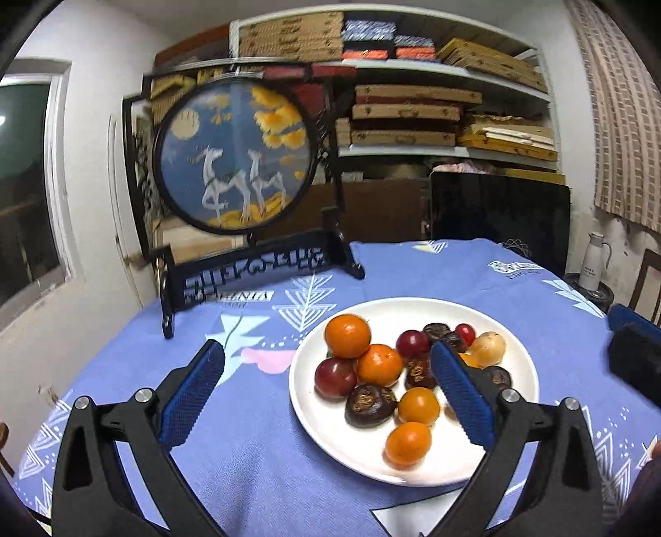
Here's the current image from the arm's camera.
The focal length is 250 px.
Relative to the camera, the spot at pixel (x=431, y=142) sits at a depth of 1053 mm.
Relative to the camera, the black stand at (x=235, y=157) sits at a depth of 393 mm.
Relative to the camera, the white plate at (x=307, y=417) sits at a depth of 182 mm.
Relative to the camera, the spot at pixel (x=424, y=119) sits at a depth of 1032 mm.
Relative to the camera, the spot at pixel (x=269, y=434) sits at a depth of 198 mm.
Relative to the camera, the spot at pixel (x=442, y=121) sits at a depth of 1024 mm.
The distance between the lens and the spot at pixel (x=255, y=113) is 380 mm.
